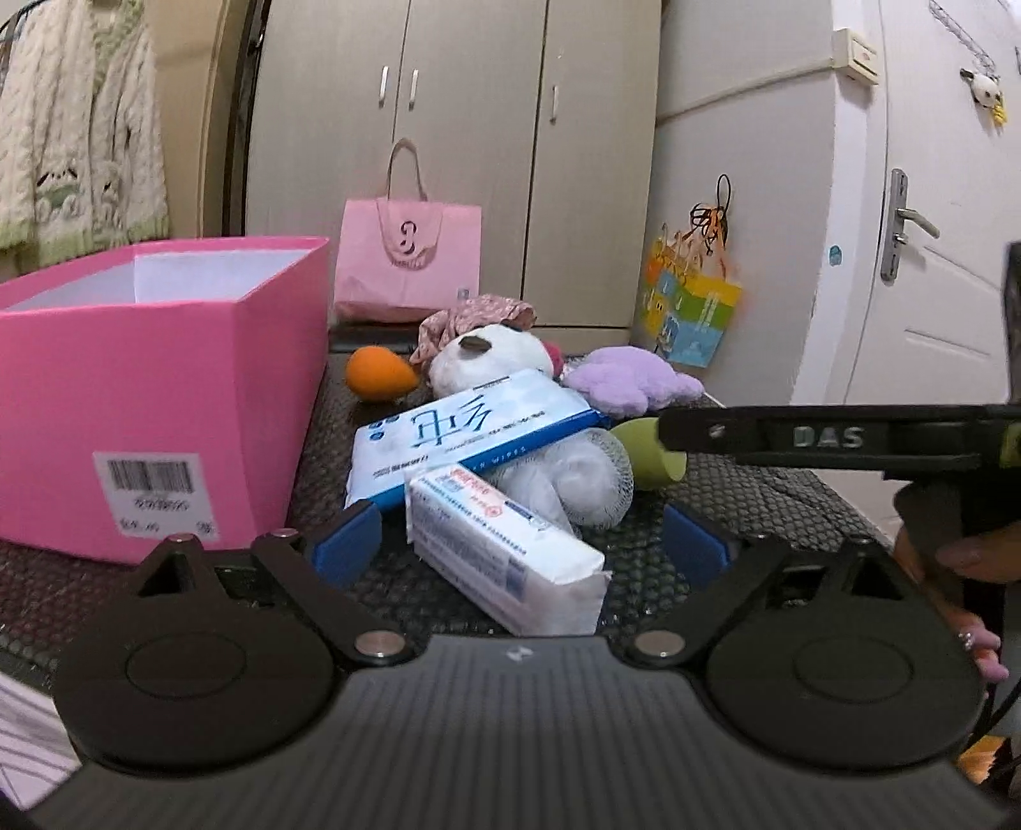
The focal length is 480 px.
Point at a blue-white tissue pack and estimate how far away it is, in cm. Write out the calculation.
Pixel: (480, 428)
Edges: (348, 479), (570, 389)
Size in pixels = sqrt((570 - 348)^2 + (479 - 389)^2) = 240 px
Real size: about 11.7 cm
Depth = focal length * real size / size in pixels = 480 * 11.7 / 240 = 23.4 cm
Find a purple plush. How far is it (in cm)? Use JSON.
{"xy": [625, 382], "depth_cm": 33.3}
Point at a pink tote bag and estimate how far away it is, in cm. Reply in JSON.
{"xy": [406, 257], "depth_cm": 98.0}
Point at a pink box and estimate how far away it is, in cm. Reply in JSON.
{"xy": [161, 373], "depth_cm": 12.3}
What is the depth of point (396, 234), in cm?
97.8
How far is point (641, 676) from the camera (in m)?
0.05
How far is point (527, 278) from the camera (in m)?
1.20
